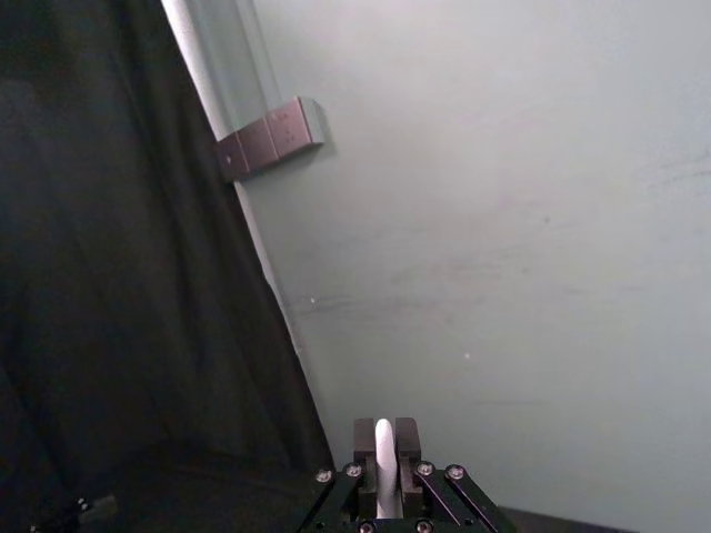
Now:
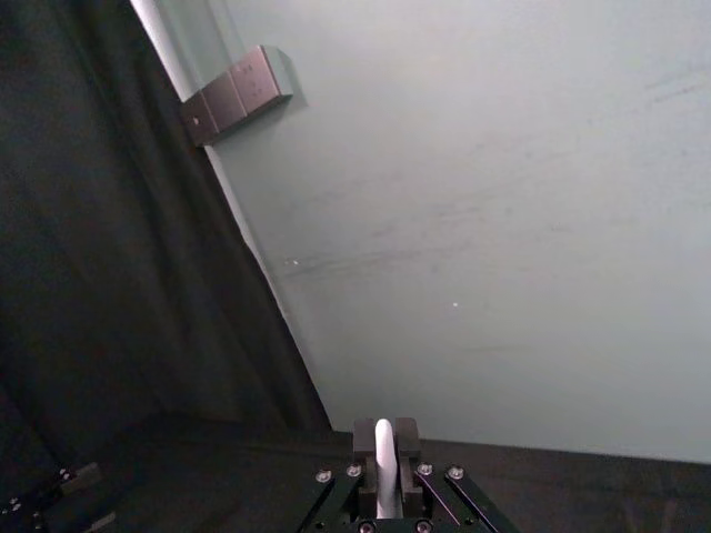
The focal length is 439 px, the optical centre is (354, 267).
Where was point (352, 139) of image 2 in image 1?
[378, 189]
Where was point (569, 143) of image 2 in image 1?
[588, 212]
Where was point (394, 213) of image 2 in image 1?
[414, 262]
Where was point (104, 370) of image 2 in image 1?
[119, 394]
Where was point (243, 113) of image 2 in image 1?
[275, 157]
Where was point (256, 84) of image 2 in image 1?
[289, 131]
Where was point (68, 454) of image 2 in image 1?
[75, 476]
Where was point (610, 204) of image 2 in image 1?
[625, 273]
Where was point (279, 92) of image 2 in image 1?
[311, 140]
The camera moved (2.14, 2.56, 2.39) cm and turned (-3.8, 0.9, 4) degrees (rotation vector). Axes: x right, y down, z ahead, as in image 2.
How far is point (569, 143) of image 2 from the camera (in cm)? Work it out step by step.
Match in image 1: (588, 212)
Lens distortion: small
Corrected for the turn = (588, 212) rotated by (3.8, -0.9, -4) degrees = (576, 167)
Disparity in y = 167 - 143 = 24 px
Pixels from centre = 167 - 267 = -100 px
Depth = (focal length * move down - pixels from centre * move ahead) / disparity = (439 * 2.56 - (-100) * 2.39) / 24 = (1123.84 - (-239)) / 24 = 1362.84 / 24 = 56.8 cm
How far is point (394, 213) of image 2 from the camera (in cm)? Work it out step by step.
Match in image 1: (414, 262)
Lens distortion: small
Corrected for the turn = (414, 262) rotated by (3.8, -0.9, -4) degrees = (406, 229)
Disparity in y = 229 - 213 = 16 px
Pixels from centre = 229 - 267 = -38 px
Depth = (focal length * move down - pixels from centre * move ahead) / disparity = (439 * 2.56 - (-38) * 2.39) / 16 = (1123.84 - (-90.82)) / 16 = 1214.66 / 16 = 75.9 cm
